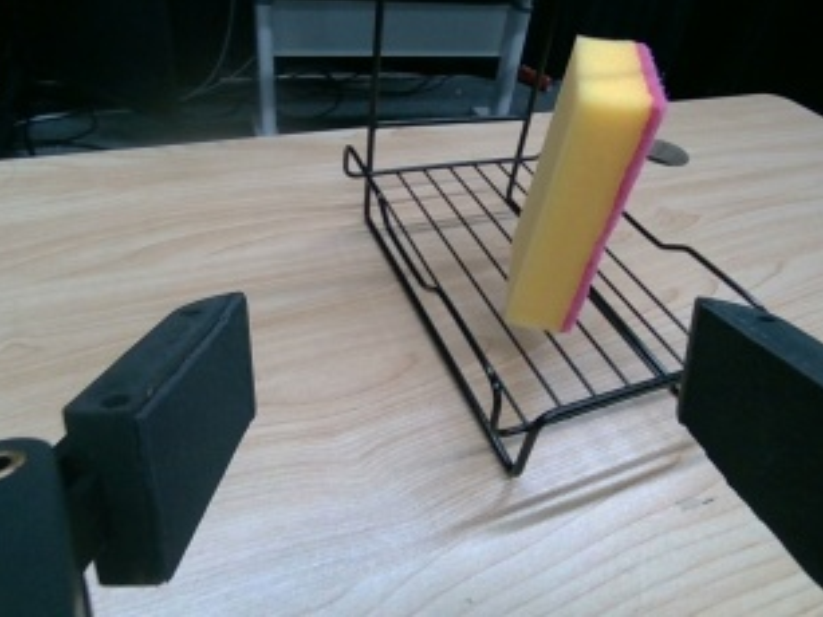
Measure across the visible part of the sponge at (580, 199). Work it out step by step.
Physical size: about 12.7 cm
Edge pixels: (539, 329), (631, 40)
Apparent size = sqrt((631 - 539)^2 + (329 - 40)^2) = 303 px
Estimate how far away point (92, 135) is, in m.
1.60
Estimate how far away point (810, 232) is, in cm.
42.7
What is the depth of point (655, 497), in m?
0.25
